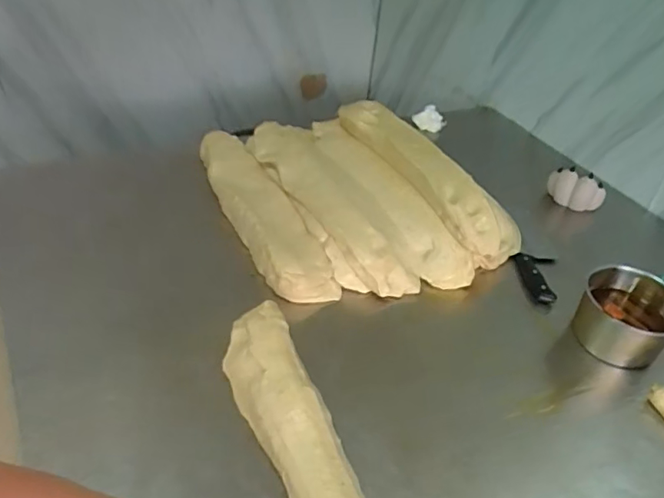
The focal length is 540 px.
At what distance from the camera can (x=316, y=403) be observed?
653 millimetres

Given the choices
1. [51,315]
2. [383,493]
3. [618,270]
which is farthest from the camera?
[51,315]

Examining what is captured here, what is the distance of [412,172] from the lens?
1082mm

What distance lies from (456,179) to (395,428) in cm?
50.2

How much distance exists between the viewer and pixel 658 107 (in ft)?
3.798

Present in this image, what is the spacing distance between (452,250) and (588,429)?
38.4 cm

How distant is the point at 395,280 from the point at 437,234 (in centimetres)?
14.2

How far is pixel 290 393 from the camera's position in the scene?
0.660 metres

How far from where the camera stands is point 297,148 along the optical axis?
44.68 inches

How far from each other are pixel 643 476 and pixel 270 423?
490 millimetres

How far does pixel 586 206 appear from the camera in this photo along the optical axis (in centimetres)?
122.5

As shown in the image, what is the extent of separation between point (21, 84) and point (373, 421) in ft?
4.209

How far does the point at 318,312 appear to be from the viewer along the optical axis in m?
0.885

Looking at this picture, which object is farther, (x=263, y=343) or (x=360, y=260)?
(x=360, y=260)

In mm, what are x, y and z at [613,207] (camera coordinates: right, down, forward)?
(671, -98, 1205)

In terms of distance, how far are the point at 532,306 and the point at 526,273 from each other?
0.250 feet

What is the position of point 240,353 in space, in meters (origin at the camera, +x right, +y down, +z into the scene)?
(-0.117, 0.139, 0.724)

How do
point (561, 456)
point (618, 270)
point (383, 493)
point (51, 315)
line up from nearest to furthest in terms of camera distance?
point (383, 493)
point (561, 456)
point (618, 270)
point (51, 315)

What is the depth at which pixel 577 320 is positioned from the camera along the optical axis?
0.873 metres

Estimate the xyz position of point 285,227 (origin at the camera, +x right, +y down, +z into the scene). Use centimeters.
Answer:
(-7.8, -3.6, 97.4)

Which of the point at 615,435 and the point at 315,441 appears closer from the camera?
the point at 315,441

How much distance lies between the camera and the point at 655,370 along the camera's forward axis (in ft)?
2.716

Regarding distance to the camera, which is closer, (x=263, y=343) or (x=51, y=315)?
(x=263, y=343)
